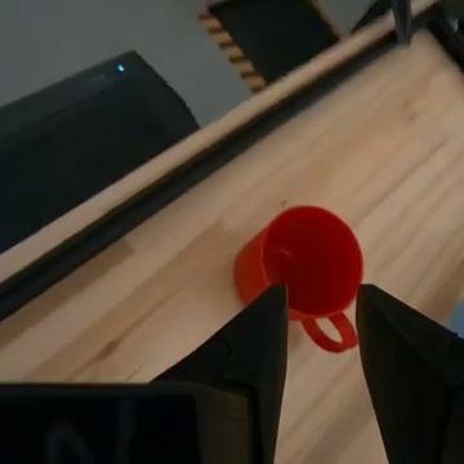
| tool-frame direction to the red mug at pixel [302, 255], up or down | down |
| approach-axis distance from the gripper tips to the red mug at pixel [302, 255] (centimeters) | 25.8 |
